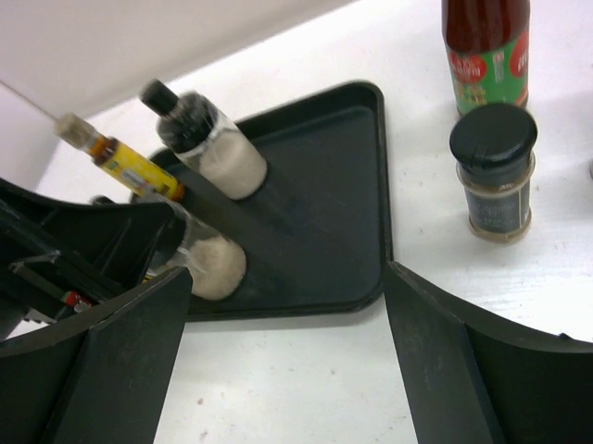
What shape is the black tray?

Rectangular with rounded corners

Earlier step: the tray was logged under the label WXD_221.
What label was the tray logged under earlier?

The tray was logged under the label WXD_221.

From where this photo was taken, how far away is the tall bottle at pixel x=486, y=55?

roughly 241 millimetres

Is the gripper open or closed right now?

Open

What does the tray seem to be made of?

The tray seems to be made of plastic.

